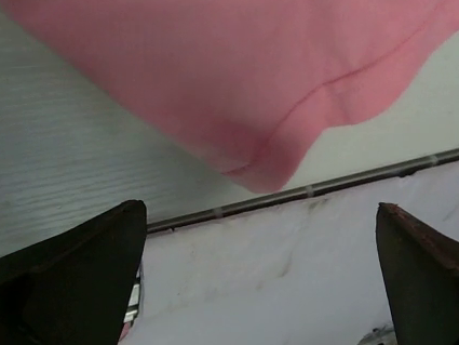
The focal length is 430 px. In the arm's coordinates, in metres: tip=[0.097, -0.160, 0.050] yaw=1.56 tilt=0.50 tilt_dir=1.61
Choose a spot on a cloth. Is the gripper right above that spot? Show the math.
Cloth: pixel (252, 24)
Where the gripper would land: (219, 146)
Error right in the image ≈ 0.016 m
Error up in the image ≈ 0.049 m
Image right, in the arm's axes = (cos(yaw), sin(yaw)) = (cos(1.56), sin(1.56)) = (0.011, 1.000)
Image up, in the arm's axes = (-sin(yaw), cos(yaw)) = (-1.000, 0.011)
Move = error right · image right + error up · image up = 0.016 · (0.011, 1.000) + 0.049 · (-1.000, 0.011) = (-0.049, 0.017) m
Target = tip + move = (0.097, -0.160) + (-0.049, 0.017) = (0.048, -0.143) m
Distance to move = √((-0.049)² + 0.017²) = 0.052 m
Lined up (within 0.02 m)? 0.052 ≥ 0.02, so no
